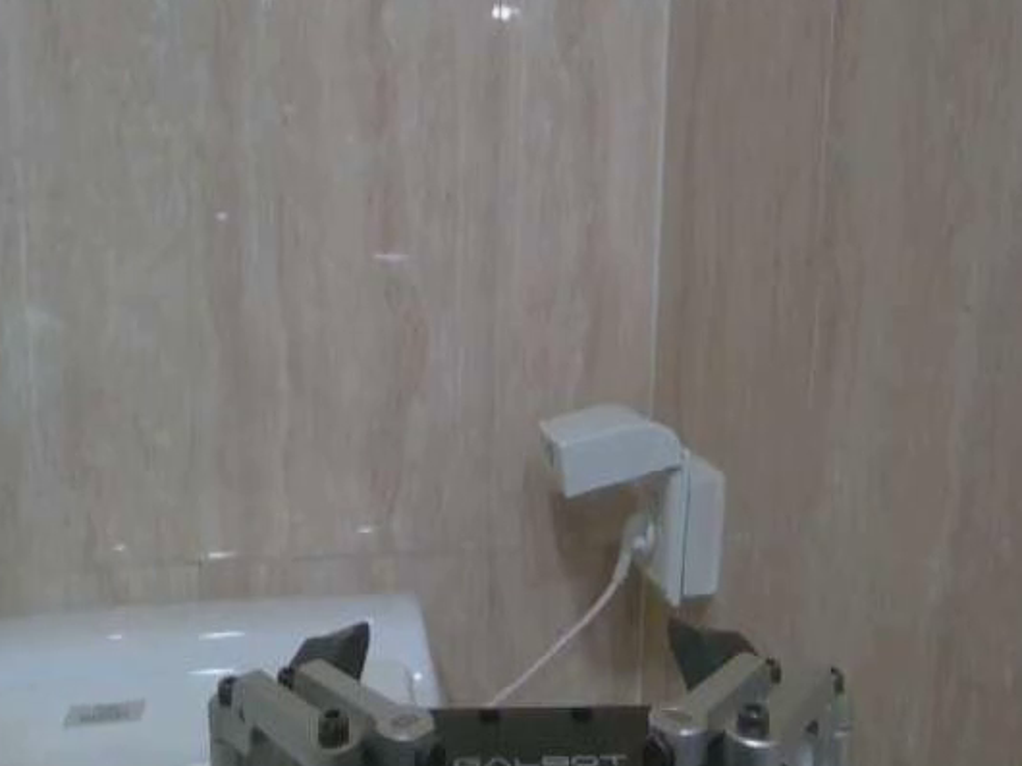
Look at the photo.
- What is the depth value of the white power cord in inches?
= 23.3
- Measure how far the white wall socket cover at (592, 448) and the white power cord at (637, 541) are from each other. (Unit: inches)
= 3.8
